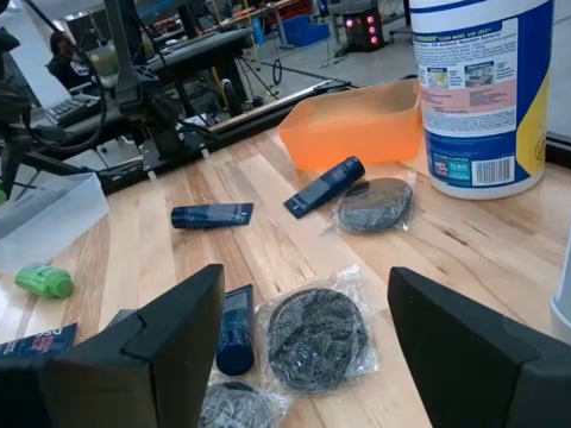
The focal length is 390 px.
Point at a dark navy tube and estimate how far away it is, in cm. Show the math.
Pixel: (332, 183)
Endpoints: (290, 211), (361, 163)
Apparent span = sqrt((361 - 290)^2 + (211 - 163)^2) = 86 px
Actual span: about 10.3 cm
Distance = focal length * actual span / apparent span = 390 * 10.3 / 86 = 46.7 cm
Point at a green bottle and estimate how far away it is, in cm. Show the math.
Pixel: (44, 279)
Endpoints: (41, 295), (49, 266)
Apparent span = sqrt((49 - 41)^2 + (295 - 266)^2) = 30 px
Actual span: about 3.5 cm
Distance = focal length * actual span / apparent span = 390 * 3.5 / 30 = 45.5 cm
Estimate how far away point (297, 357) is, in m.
0.279
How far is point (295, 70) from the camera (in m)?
4.098
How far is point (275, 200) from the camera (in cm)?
50.8
